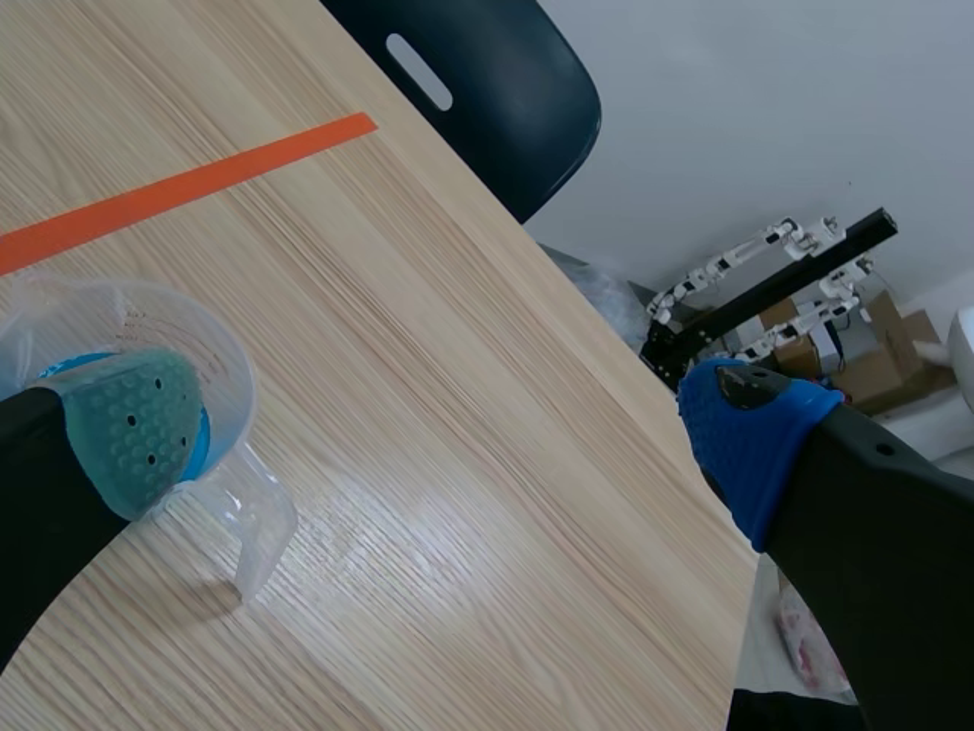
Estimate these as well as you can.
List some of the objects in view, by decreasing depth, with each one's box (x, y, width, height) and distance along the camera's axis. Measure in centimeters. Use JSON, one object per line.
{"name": "cardboard box", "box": [832, 291, 124, 125], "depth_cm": 189.5}
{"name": "cardboard box", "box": [761, 298, 61, 81], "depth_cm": 186.4}
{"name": "clear plastic bag", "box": [554, 257, 96, 95], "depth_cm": 181.3}
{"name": "dark blue chair", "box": [321, 0, 280, 222], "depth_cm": 64.1}
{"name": "orange tape strip", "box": [0, 113, 377, 163], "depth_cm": 30.2}
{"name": "clear plastic measuring cup", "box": [0, 271, 297, 329], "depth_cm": 22.2}

